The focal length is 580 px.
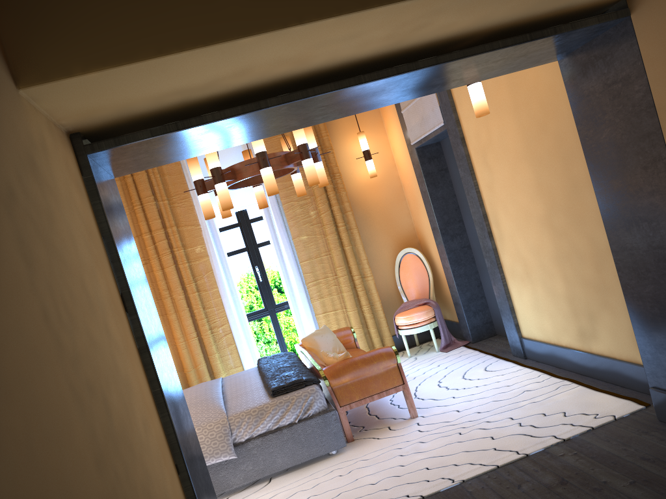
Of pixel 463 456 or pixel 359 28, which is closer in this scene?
pixel 359 28

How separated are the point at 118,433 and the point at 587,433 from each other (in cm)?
281

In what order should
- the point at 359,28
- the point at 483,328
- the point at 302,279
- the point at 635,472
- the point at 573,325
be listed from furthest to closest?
the point at 302,279
the point at 483,328
the point at 573,325
the point at 635,472
the point at 359,28

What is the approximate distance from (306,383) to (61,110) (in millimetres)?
2833

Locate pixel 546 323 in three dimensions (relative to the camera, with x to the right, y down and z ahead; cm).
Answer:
(171, 50, 463)

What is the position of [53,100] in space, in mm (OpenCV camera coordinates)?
(-864, -499, 1783)

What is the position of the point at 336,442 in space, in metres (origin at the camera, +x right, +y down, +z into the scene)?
(0.03, 1.30, 4.16)

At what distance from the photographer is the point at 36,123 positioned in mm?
1727

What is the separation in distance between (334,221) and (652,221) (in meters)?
4.00

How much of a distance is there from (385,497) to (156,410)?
1.69 metres

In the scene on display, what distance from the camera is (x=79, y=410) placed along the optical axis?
128 centimetres

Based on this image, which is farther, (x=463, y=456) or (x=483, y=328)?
(x=483, y=328)

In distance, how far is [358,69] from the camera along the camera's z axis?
97.7 inches

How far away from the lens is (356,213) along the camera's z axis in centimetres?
674

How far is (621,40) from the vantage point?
8.94ft

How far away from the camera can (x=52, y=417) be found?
1112 mm

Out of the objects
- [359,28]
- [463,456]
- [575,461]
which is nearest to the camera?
[359,28]

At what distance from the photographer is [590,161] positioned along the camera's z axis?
126 inches

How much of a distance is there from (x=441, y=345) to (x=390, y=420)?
6.01ft

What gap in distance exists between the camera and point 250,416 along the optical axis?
4077 mm

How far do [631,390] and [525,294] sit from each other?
1.21m

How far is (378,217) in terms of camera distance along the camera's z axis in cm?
680
